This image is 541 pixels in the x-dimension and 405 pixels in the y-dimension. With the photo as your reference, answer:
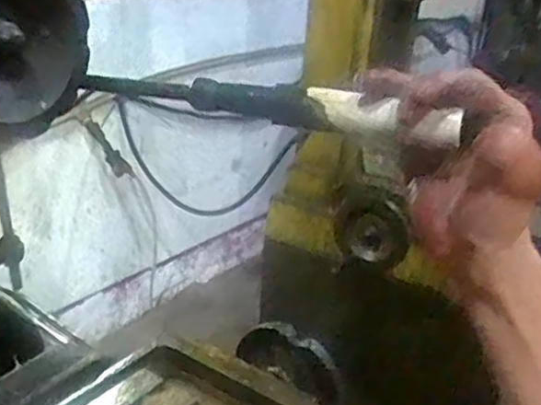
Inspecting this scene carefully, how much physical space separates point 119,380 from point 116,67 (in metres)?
1.455

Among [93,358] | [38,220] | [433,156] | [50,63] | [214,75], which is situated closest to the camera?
[50,63]

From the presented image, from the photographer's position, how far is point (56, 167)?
1.885 m

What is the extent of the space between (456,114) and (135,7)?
1.727 meters

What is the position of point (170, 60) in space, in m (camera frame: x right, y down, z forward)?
(-0.337, -0.472, 2.189)

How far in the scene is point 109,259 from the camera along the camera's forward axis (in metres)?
2.184

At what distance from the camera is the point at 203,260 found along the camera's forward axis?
8.687 feet

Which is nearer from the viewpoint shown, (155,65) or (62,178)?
(62,178)

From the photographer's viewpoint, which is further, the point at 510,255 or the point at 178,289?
the point at 178,289

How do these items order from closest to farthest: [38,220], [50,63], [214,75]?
1. [50,63]
2. [38,220]
3. [214,75]

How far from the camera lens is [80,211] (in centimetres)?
204.1

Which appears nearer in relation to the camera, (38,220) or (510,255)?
(510,255)

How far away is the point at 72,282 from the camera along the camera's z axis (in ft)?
6.811

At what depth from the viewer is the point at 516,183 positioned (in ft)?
1.185

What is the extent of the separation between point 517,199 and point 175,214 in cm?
207.4

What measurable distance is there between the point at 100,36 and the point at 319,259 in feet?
3.020

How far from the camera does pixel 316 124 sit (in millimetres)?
408

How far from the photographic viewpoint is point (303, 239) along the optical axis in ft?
6.333

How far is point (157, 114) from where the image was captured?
2.089 meters

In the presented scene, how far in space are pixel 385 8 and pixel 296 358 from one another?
110.9cm

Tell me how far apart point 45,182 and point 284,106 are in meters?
1.603

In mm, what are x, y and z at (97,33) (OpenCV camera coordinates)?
(-509, -493, 1901)

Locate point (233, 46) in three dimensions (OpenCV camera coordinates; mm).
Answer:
(-138, -550, 2360)
